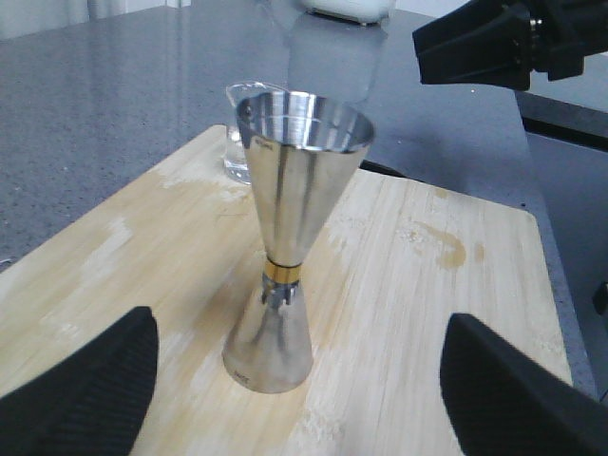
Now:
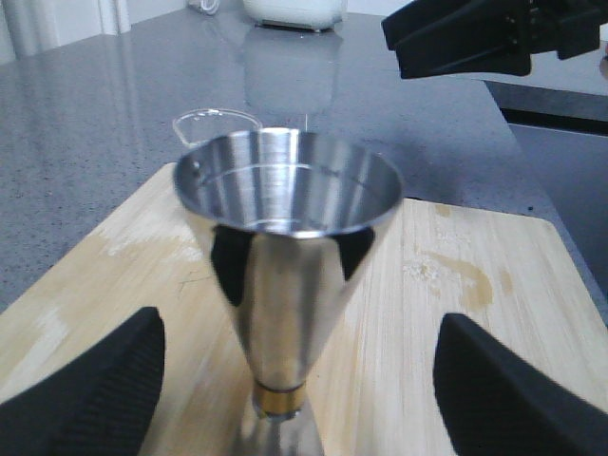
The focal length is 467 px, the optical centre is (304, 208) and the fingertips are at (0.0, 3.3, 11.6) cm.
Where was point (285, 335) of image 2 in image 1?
[290, 219]
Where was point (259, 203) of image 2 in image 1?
[286, 141]
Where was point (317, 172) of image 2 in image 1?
[323, 124]
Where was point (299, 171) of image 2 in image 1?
[312, 123]
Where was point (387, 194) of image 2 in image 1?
[362, 136]
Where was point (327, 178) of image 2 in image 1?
[329, 129]
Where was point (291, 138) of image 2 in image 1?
[310, 100]
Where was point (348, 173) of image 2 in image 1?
[342, 126]
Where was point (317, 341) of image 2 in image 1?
[310, 229]
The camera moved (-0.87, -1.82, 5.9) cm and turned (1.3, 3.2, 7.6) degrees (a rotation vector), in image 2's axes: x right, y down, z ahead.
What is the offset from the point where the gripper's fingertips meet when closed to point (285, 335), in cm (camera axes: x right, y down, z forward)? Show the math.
Match in image 1: (290, 219)
Lens distortion: small
Corrected for the turn = (290, 219) rotated by (-1.3, -3.2, -7.6) degrees = (266, 233)
Parallax in y = 233 − 335 = -102 px
Pixels from centre = 233 − 208 = 25 px
Depth = (focal length × move down − pixels from centre × move ahead) / parallax = (467 × (-1.82) − 25 × 5.9) / (-102) = (-849.94 − 147.5) / (-102) = -997.44 / (-102) = 9.8 cm
Right of the camera = (x − centre x) × depth / focal length = (285 − 304) × 9.8 / 467 = -0.4 cm
Down from the camera = (y − centre y) × depth / focal length = (335 − 208) × 9.8 / 467 = 2.7 cm
From the fingertips = (right, down, depth) − fingertips = (-0.4, 2.7, 9.8) − (0.0, 3.3, 11.6) = (-0.4, -0.6, -1.8) cm
Would closing now pinch that exact spot? maybe
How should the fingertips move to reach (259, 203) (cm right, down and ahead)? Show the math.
Match in image 1: (286, 141)
Lens distortion: small
Corrected for the turn = (286, 141) rotated by (-1.3, -3.2, -7.6) degrees = (252, 156)
Parallax in y = 156 − 203 = -47 px
Pixels from centre = 156 − 208 = -52 px
Depth = (focal length × move down − pixels from centre × move ahead) / parallax = (467 × (-1.82) − (-52) × 5.9) / (-47) = (-849.94 − (-306.8)) / (-47) = -543.14 / (-47) = 11.6 cm
Right of the camera = (x − centre x) × depth / focal length = (259 − 304) × 11.6 / 467 = -1.1 cm
Down from the camera = (y − centre y) × depth / focal length = (203 − 208) × 11.6 / 467 = -0.1 cm
From the fingertips = (right, down, depth) − fingertips = (-1.1, -0.1, 11.6) − (0.0, 3.3, 11.6) = (-1.1, -3.4, 0.0) cm
Would closing now pinch that exact spot? no
